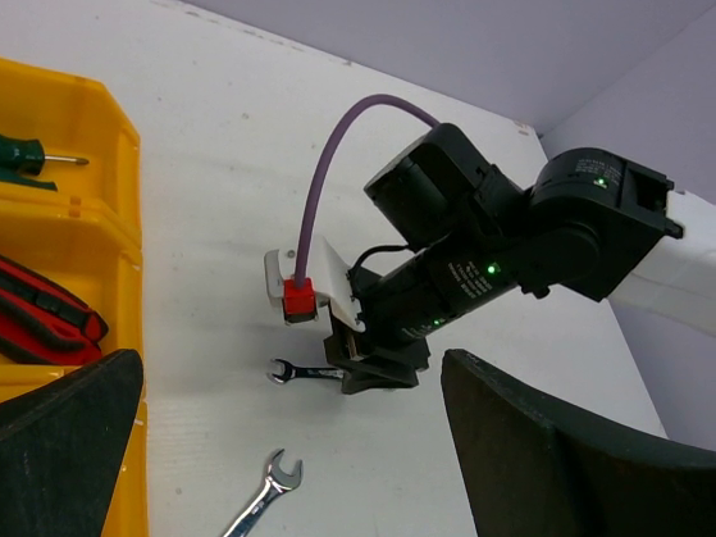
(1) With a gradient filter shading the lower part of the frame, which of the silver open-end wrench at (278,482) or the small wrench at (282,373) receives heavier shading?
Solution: the silver open-end wrench
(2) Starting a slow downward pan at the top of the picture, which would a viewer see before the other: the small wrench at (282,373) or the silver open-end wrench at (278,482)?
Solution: the small wrench
